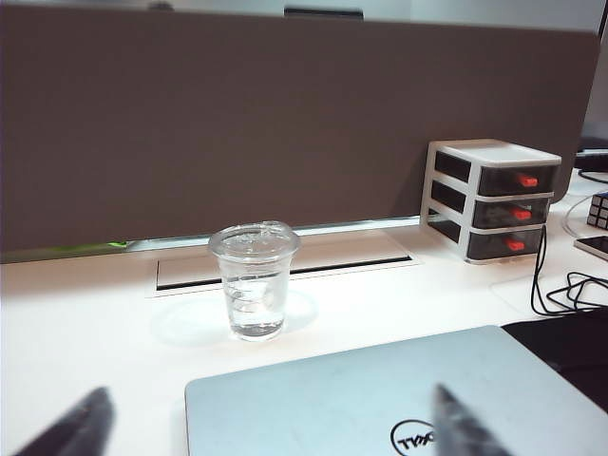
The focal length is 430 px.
Could you work out how far sideways the hand needs to shift to line up with the laptop? Use a full sentence. Answer: To be in line with the laptop, the fingertips should slide 6.3 centimetres to the right.
Would lining up on the cup mean heading right? Answer: No.
In gripper-forward terms, how far away is the laptop from the tips? Use a full sentence. Answer: Depth-wise, along the approach, the laptop lies in front of the fingers by 18.0 centimetres.
how far away is the cup from the camera in this shot
Use a full sentence. Answer: The distance from the camera to the cup is 42.7 centimetres.
